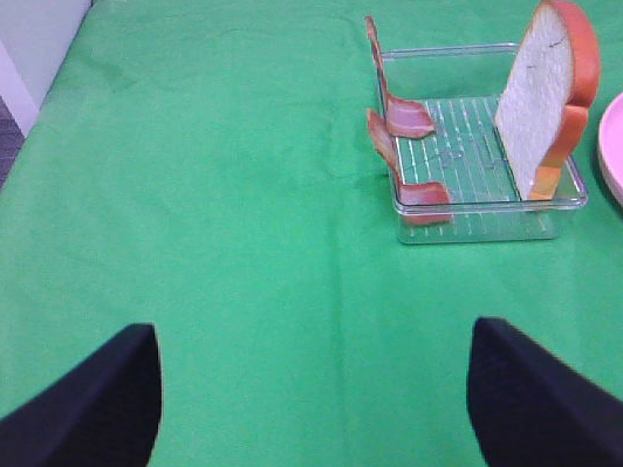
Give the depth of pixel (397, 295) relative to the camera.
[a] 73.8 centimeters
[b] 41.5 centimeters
[b]
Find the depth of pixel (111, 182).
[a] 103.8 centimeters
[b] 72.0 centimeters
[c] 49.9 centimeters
[c]
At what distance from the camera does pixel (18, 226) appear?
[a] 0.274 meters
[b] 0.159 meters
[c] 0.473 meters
[c]
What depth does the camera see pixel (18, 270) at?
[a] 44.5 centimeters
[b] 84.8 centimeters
[a]
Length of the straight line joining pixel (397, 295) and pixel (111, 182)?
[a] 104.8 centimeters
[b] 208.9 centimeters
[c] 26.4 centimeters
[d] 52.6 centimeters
[c]
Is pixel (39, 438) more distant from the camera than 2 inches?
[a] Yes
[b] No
[a]
